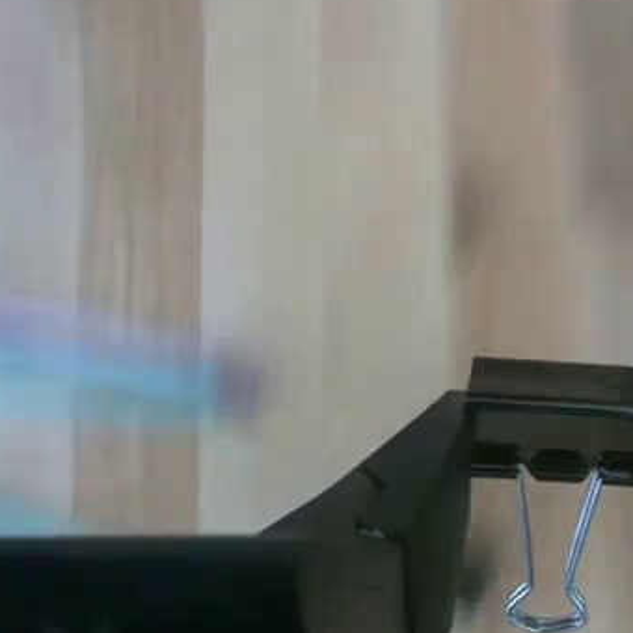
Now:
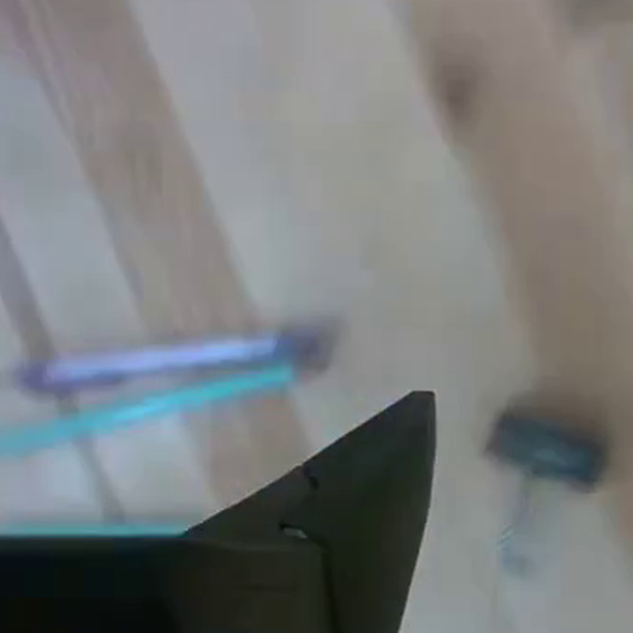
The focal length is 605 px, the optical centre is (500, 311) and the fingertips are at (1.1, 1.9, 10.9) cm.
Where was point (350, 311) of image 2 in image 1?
[299, 352]
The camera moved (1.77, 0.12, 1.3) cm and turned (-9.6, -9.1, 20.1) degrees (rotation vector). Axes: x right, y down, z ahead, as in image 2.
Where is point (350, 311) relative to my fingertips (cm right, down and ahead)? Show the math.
In image 1: (299, 352)
Lens distortion: small
Corrected for the turn = (299, 352) rotated by (9.6, 9.1, -20.1) degrees = (408, 300)
Disparity in x = 408 - 350 = 58 px
Pixels from centre = 408 - 500 = -92 px
Depth = (focal length × move right - pixels from centre × move ahead) / disparity = (605 × 1.77 - (-92) × 1.3) / 58 = (1070.85 - (-119.6)) / 58 = 1190.45 / 58 = 20.5 cm
Right of the camera = (x - centre x) × depth / focal length = (350 - 500) × 20.5 / 605 = -5.1 cm
Down from the camera = (y - centre y) × depth / focal length = (311 - 311) × 20.5 / 605 = 0.0 cm
Offset = (right, down, depth) - fingertips = (-5.1, 0.0, 20.5) - (1.1, 1.9, 10.9) = (-6.2, -1.9, 9.6) cm
Would the fingertips close on that exact spot? no
